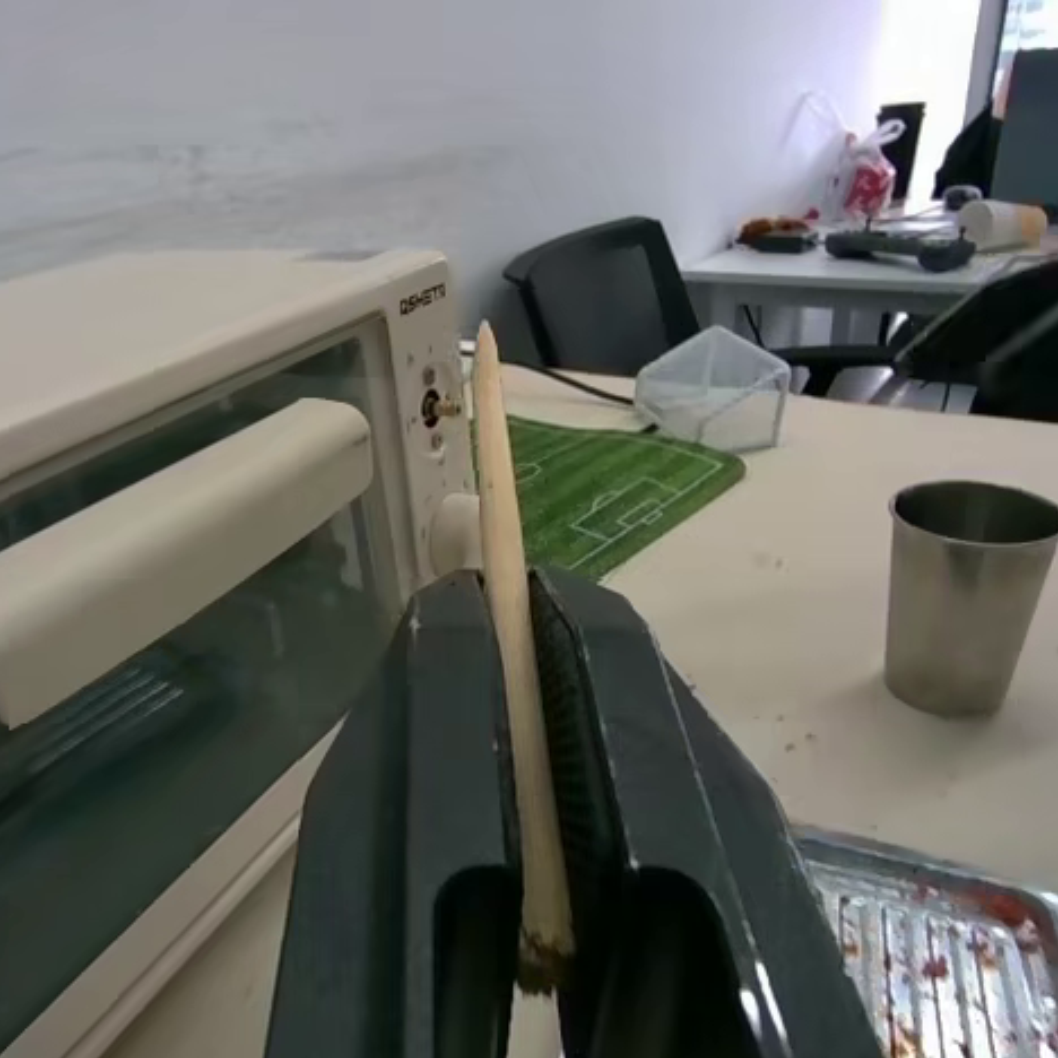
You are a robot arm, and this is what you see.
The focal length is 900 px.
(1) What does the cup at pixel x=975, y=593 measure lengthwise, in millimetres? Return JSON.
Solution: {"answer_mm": 96}
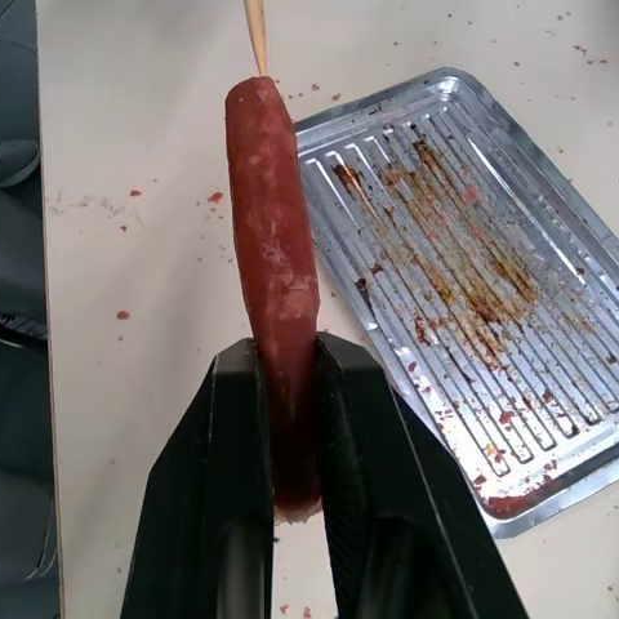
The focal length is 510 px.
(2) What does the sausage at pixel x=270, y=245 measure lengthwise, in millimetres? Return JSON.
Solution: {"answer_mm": 87}
